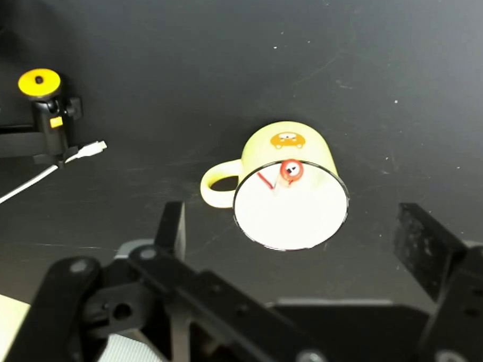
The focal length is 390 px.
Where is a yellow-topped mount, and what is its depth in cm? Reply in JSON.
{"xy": [40, 81], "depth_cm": 33.4}
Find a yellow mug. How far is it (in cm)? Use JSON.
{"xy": [288, 200], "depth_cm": 31.7}
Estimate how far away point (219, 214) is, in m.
0.45
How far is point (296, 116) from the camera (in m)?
0.37
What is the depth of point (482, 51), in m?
0.32
